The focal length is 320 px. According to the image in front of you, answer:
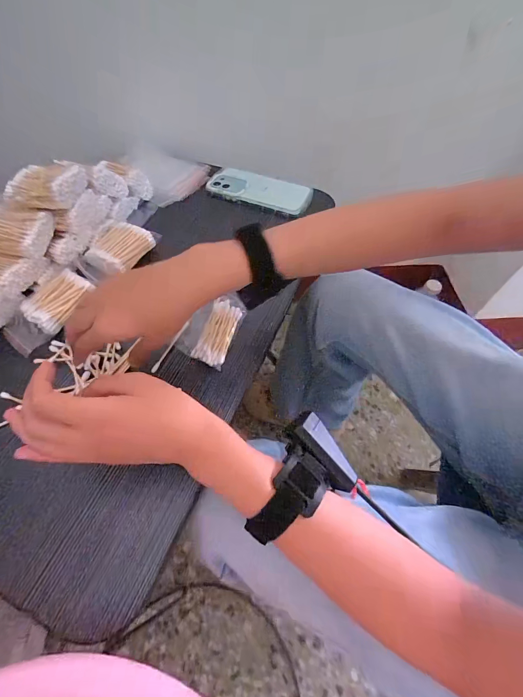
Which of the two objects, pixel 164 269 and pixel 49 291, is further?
pixel 49 291

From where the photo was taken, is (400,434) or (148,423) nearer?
(148,423)

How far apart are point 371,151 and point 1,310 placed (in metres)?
0.597

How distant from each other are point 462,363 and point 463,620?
248 mm

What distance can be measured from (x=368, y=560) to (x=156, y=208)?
49.4 cm

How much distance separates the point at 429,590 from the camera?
249mm

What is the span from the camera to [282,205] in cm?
46.5

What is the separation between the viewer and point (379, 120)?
1.481 feet

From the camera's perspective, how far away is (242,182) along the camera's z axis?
0.482 meters

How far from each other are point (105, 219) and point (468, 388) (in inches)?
20.25

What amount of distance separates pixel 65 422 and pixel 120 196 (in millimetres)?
345

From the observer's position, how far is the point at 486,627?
0.231 m

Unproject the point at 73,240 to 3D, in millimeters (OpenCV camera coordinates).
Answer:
(-234, -138, 382)

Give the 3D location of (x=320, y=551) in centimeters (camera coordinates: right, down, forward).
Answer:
(4.5, 15.1, 26.6)

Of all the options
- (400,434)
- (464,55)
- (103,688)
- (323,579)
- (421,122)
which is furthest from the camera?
(400,434)

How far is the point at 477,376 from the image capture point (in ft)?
1.274

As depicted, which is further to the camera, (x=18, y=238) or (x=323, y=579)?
(x=18, y=238)

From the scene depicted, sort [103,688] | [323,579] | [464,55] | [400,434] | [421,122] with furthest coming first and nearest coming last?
[400,434], [421,122], [464,55], [323,579], [103,688]

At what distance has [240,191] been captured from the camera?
47.4 cm

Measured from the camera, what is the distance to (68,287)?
1.179 ft

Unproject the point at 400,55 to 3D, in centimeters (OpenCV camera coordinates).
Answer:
(15.7, -33.4, 32.8)

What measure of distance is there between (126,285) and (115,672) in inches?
9.67

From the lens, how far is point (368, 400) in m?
0.846
